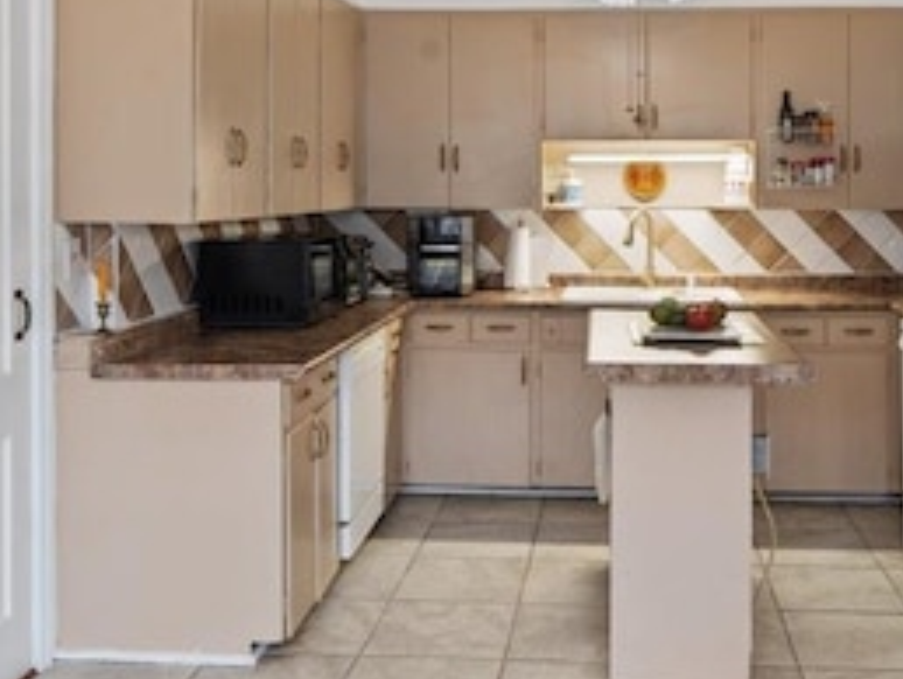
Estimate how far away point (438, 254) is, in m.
5.301
